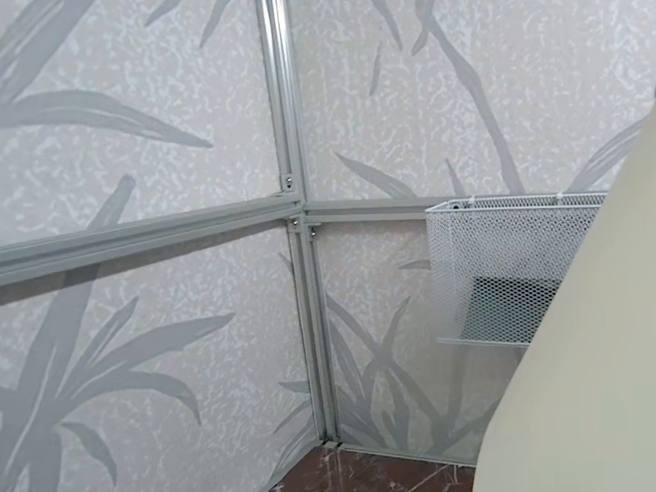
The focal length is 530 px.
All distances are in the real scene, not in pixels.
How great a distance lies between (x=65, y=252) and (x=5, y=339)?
0.091m

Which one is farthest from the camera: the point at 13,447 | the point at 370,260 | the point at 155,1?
the point at 370,260

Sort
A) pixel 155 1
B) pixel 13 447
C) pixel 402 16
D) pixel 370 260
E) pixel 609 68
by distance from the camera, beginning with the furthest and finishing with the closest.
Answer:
1. pixel 370 260
2. pixel 402 16
3. pixel 155 1
4. pixel 609 68
5. pixel 13 447

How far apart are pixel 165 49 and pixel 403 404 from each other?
608 mm

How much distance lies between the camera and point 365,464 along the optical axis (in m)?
0.830

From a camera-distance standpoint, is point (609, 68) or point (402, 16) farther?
point (402, 16)

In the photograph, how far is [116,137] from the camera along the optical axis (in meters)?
0.702

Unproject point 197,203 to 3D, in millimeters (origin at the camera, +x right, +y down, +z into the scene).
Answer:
(-160, -52, 794)

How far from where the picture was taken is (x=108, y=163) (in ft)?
2.281

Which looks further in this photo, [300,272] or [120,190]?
[300,272]

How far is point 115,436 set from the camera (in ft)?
2.261

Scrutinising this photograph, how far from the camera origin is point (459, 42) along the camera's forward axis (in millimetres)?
756

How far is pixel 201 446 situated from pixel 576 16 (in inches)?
29.35

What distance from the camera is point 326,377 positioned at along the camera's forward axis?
97.8 centimetres

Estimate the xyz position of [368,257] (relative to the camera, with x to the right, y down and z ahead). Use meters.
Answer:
(0.076, 0.019, 0.900)

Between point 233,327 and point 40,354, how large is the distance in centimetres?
25.9

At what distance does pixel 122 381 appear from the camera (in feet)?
2.294

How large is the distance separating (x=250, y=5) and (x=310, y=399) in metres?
0.608

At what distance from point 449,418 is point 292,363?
28.2cm

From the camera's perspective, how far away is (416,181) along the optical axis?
83.4 centimetres

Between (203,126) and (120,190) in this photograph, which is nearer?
(120,190)

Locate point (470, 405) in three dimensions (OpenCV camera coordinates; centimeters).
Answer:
(23.9, 25.0, 84.7)

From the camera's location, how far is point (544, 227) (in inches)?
27.16
